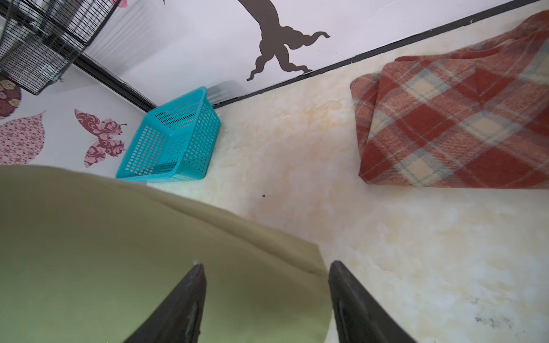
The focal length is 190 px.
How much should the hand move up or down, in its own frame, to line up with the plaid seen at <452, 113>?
up by 0.027 m
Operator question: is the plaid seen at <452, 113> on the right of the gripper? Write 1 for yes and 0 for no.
1
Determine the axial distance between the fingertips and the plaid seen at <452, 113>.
~0.196 m
